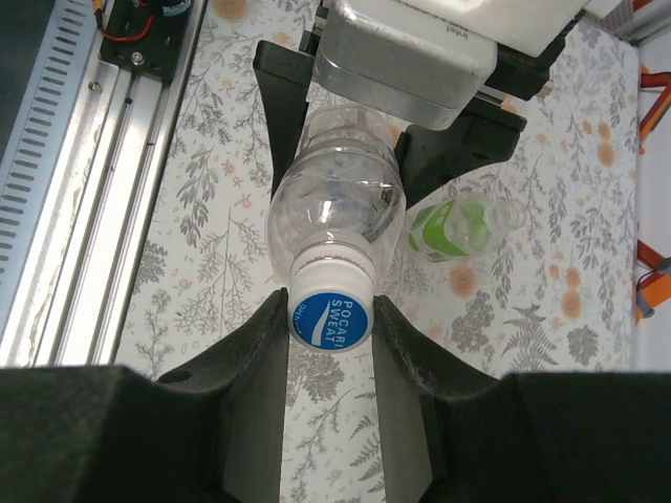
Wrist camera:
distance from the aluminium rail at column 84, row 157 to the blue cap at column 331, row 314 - 380 mm
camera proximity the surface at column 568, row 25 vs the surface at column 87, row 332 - The surface at column 568, row 25
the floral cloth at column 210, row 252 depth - 431 mm
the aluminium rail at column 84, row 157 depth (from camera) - 400 mm
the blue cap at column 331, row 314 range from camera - 133 mm
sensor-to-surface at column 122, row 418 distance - 32 mm
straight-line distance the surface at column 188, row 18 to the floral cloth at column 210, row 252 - 259 mm
